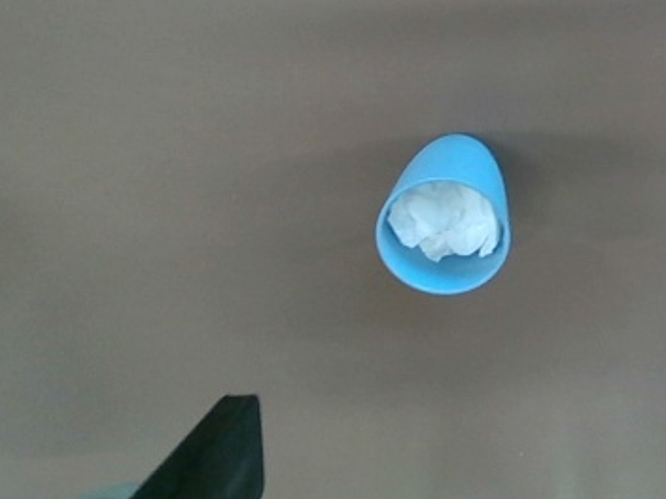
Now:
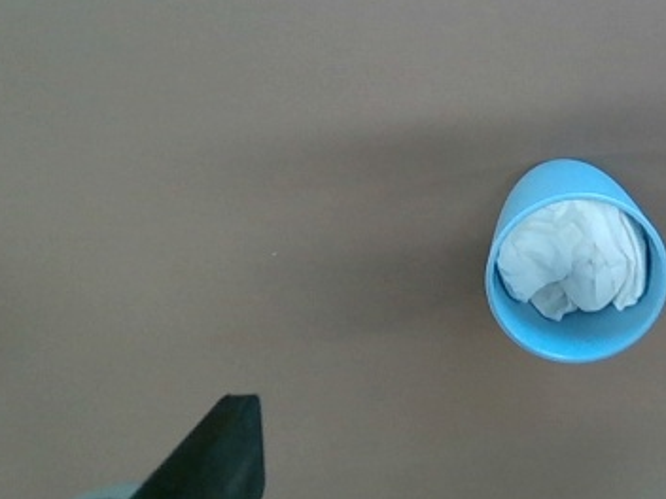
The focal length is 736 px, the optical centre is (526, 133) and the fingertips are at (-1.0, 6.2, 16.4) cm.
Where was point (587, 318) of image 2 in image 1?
[461, 259]
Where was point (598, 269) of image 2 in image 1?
[469, 225]
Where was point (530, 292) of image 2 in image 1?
[418, 239]
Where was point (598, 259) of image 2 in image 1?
[467, 219]
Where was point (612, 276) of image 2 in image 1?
[478, 232]
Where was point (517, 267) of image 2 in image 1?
[407, 222]
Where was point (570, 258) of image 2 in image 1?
[447, 216]
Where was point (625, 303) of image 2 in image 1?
[486, 252]
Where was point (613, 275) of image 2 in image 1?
[479, 231]
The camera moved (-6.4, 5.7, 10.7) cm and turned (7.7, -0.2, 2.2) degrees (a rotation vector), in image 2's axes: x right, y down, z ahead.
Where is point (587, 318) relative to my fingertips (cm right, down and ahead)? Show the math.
Match in image 1: (461, 259)
Lens distortion: small
With the camera's turn undone = (461, 259) rotated by (-7.7, 0.2, -2.2) degrees = (468, 366)
Parallax in x = 468 - 587 = -119 px
Pixels from centre = 468 - 526 = -58 px
Depth = (focal length · move right - pixels from centre · move ahead) / parallax = (736 · (-6.4) - (-58) · 10.7) / (-119) = (-4710.4 - (-620.6)) / (-119) = -4089.8 / (-119) = 34.4 cm
Right of the camera = (x - centre x) · depth / focal length = (587 - 526) · 34.4 / 736 = 2.9 cm
Down from the camera = (y - centre y) · depth / focal length = (318 - 133) · 34.4 / 736 = 8.6 cm
From the fingertips = (right, down, depth) - fingertips = (2.9, 8.6, 34.4) - (-1.0, 6.2, 16.4) = (3.9, 2.4, 18.0) cm
Between the fingers? no
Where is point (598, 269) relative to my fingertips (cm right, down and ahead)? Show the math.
Match in image 1: (469, 225)
Lens distortion: small
With the camera's turn undone = (469, 225) rotated by (-7.7, 0.2, -2.2) degrees = (476, 330)
Parallax in x = 476 - 598 = -122 px
Pixels from centre = 476 - 526 = -50 px
Depth = (focal length · move right - pixels from centre · move ahead) / parallax = (736 · (-6.4) - (-50) · 10.7) / (-122) = (-4710.4 - (-535)) / (-122) = -4175.4 / (-122) = 34.2 cm
Right of the camera = (x - centre x) · depth / focal length = (598 - 526) · 34.2 / 736 = 3.3 cm
Down from the camera = (y - centre y) · depth / focal length = (269 - 133) · 34.2 / 736 = 6.3 cm
From the fingertips = (right, down, depth) - fingertips = (3.3, 6.3, 34.2) - (-1.0, 6.2, 16.4) = (4.3, 0.1, 17.8) cm
Between the fingers? no
